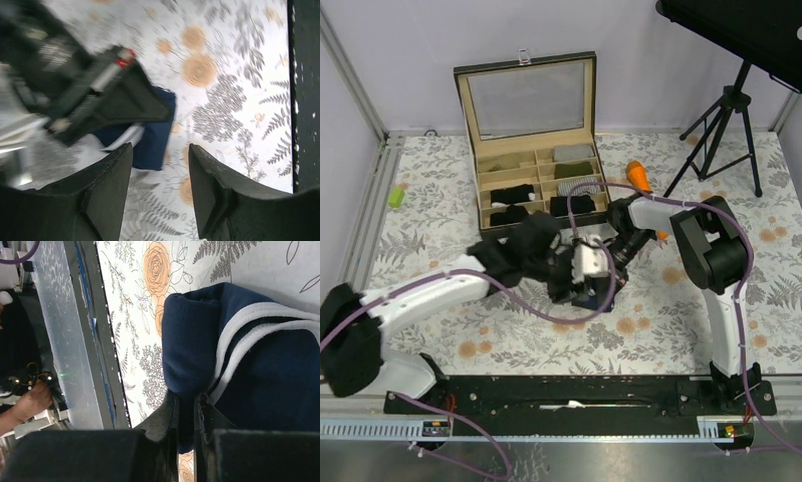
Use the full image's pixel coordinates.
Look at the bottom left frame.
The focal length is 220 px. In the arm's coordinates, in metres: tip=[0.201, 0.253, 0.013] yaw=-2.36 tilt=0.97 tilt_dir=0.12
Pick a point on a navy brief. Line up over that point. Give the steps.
Navy brief: pixel (275, 392)
Where the gripper would land: (201, 385)
Gap right in the picture ≈ 0.059 m
Gap up in the picture ≈ 0.020 m, ignoring height (the point only appears below the landing spot because of the viewpoint)
Picture right, in the arm's axes = (cos(yaw), sin(yaw)) = (cos(-2.36), sin(-2.36)) = (-0.710, -0.704)
Picture up, in the arm's axes = (-sin(yaw), cos(yaw)) = (0.704, -0.710)
Move = gap right * picture right + gap up * picture up = 0.059 * (-0.710, -0.704) + 0.020 * (0.704, -0.710) = (-0.028, -0.056) m
Goal = tip + move = (0.201, 0.253) + (-0.028, -0.056) = (0.173, 0.197) m
Length of the move = sqrt((-0.028)^2 + (-0.056)^2) = 0.063 m
Lined up already (within 0.02 m)? 0.063 >= 0.02, so no
